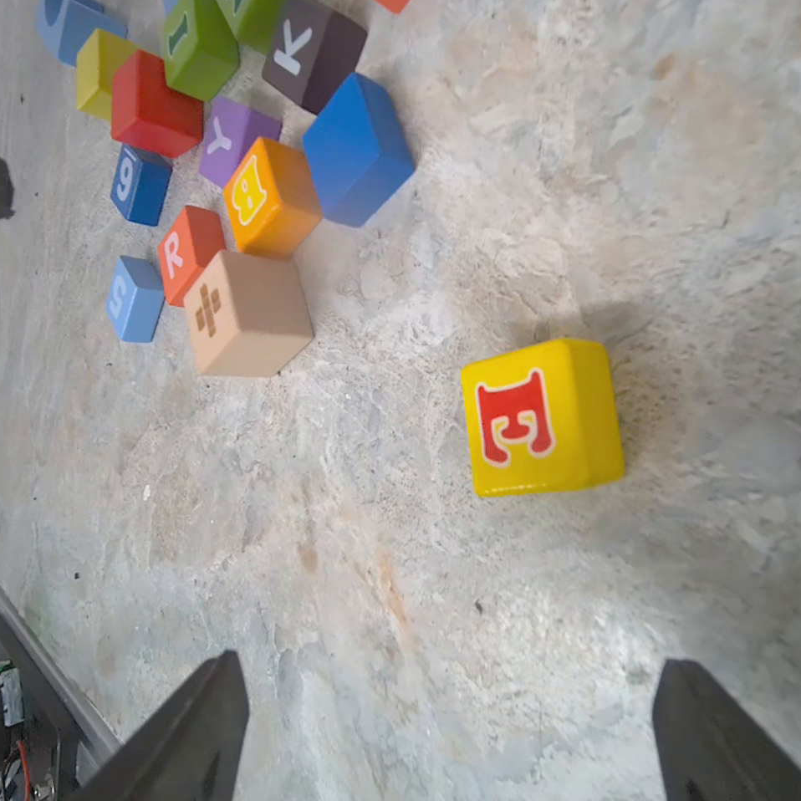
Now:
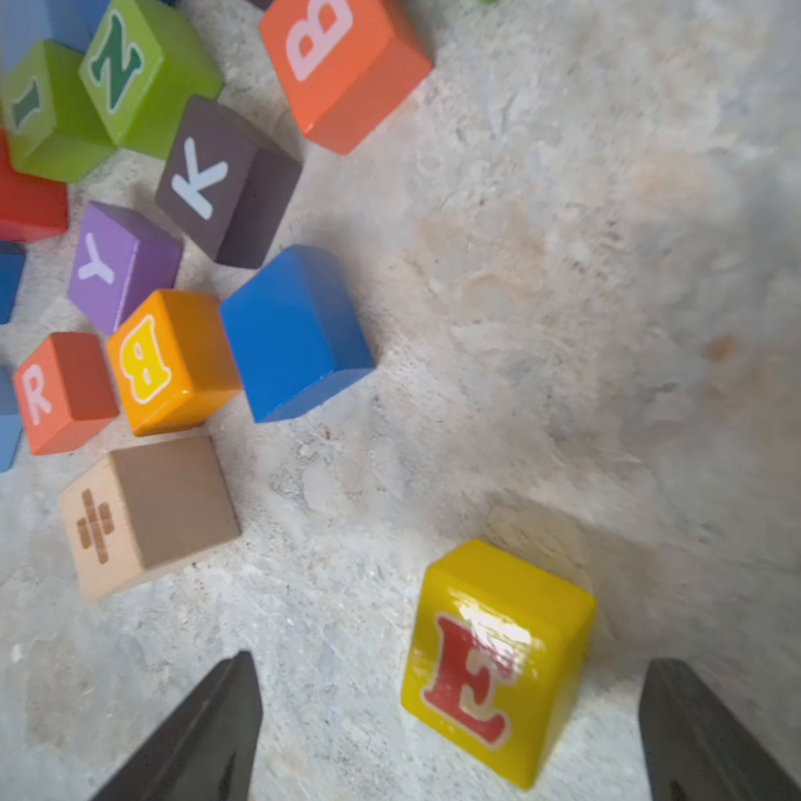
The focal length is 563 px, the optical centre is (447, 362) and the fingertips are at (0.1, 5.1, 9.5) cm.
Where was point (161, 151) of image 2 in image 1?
[269, 48]
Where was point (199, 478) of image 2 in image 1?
[285, 289]
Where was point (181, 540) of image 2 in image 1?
[267, 323]
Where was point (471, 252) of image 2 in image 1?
[484, 57]
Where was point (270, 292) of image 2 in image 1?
[337, 111]
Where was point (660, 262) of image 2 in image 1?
[620, 17]
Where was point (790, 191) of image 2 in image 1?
out of view
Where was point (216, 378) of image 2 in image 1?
[300, 201]
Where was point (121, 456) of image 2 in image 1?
[228, 255]
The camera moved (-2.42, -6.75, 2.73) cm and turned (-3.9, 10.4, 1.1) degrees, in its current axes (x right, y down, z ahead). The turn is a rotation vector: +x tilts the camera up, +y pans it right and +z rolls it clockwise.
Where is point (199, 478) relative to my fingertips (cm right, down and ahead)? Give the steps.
Match in image 1: (285, 289)
Lens distortion: small
Without the rotation = (285, 289) rotated by (3.9, -10.4, -1.1) degrees = (162, 247)
Disparity in y = 247 - 478 = -231 px
Pixels from centre = 247 - 362 = -115 px
Depth = (focal length · move down - pixels from centre · move ahead) / disparity = (563 · (-6.75) - (-115) · 2.73) / (-231) = (-3800.25 - (-313.95)) / (-231) = -3486.3 / (-231) = 15.1 cm
Right of the camera ≈ -6.6 cm
Down from the camera ≈ 2.9 cm
Offset = (right, down, depth) - fingertips = (-6.6, 2.9, 15.1) - (0.1, 5.1, 9.5) = (-6.7, -2.2, 5.6) cm
Between the fingers? no
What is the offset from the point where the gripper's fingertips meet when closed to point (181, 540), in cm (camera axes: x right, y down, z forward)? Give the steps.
Match in image 1: (267, 323)
Lens distortion: small
Without the rotation = (267, 323) rotated by (3.9, -10.4, -1.1) degrees = (143, 284)
Disparity in y = 284 - 540 = -256 px
Pixels from centre = 284 - 362 = -78 px
Depth = (focal length · move down - pixels from centre · move ahead) / disparity = (563 · (-6.75) - (-78) · 2.73) / (-256) = (-3800.25 - (-212.94)) / (-256) = -3587.31 / (-256) = 14.0 cm
Right of the camera ≈ -6.6 cm
Down from the camera ≈ 4.1 cm
Offset = (right, down, depth) - fingertips = (-6.6, 4.1, 14.0) - (0.1, 5.1, 9.5) = (-6.7, -1.0, 4.5) cm
Between the fingers? no
